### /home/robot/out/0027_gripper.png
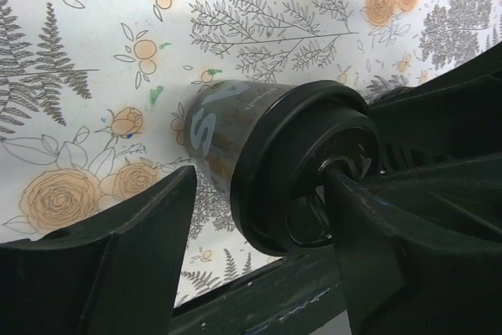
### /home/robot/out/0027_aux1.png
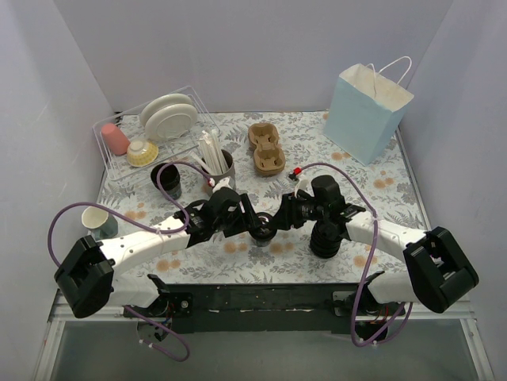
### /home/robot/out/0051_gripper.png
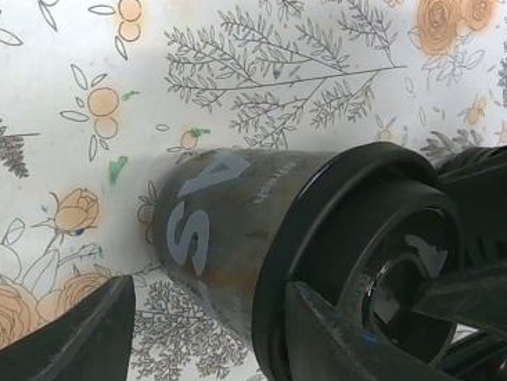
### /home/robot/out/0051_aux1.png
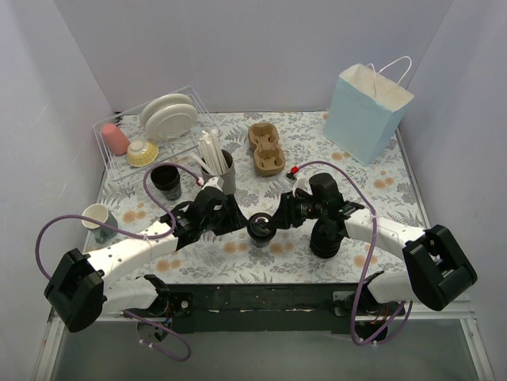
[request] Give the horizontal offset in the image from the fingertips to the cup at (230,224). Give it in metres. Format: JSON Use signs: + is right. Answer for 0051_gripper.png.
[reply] {"right_m": 0.007}
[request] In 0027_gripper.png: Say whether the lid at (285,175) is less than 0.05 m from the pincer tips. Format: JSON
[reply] {"value": true}
